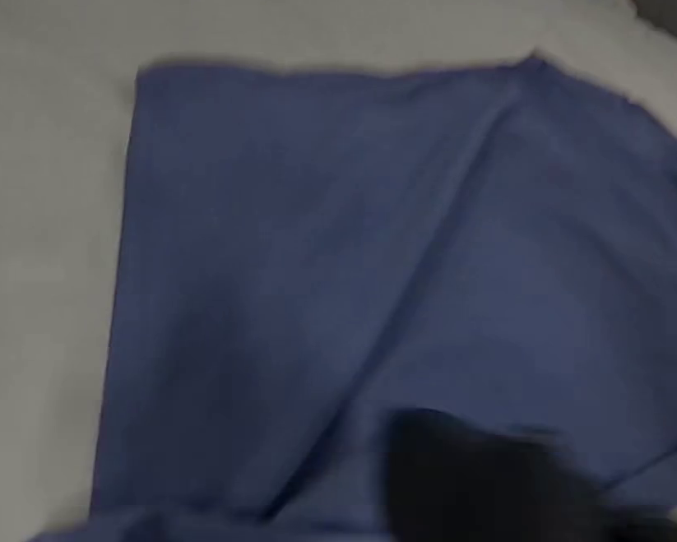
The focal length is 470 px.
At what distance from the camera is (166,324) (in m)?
0.247

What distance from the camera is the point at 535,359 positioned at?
28.9 centimetres

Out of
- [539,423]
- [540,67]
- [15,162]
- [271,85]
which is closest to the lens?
[539,423]

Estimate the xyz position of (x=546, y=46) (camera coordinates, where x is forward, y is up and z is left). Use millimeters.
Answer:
(664, 328, -356)

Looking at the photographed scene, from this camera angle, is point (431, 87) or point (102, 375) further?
point (431, 87)

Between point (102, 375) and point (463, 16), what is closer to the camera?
point (102, 375)

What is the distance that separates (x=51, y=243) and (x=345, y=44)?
1.357ft

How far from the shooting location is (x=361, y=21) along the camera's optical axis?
0.582 metres

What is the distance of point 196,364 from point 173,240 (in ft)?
0.289

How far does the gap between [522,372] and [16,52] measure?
56.5 cm

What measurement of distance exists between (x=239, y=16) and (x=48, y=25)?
9.92 inches

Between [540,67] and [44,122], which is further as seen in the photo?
[540,67]

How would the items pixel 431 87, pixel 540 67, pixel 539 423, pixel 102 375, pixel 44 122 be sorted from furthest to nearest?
1. pixel 540 67
2. pixel 431 87
3. pixel 44 122
4. pixel 539 423
5. pixel 102 375

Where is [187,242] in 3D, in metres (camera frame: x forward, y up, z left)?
(0.285, 0.017, 0.094)

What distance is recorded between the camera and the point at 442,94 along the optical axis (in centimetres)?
46.8

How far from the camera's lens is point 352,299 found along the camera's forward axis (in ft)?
0.940

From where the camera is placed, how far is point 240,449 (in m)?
0.217

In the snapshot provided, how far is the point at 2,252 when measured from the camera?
247 millimetres

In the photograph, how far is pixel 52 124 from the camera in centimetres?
32.7

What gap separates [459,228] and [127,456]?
0.876 ft

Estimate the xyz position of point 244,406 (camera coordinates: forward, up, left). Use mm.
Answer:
(230, -69, 44)

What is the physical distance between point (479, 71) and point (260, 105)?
0.921ft

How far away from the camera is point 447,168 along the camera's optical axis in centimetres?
38.8
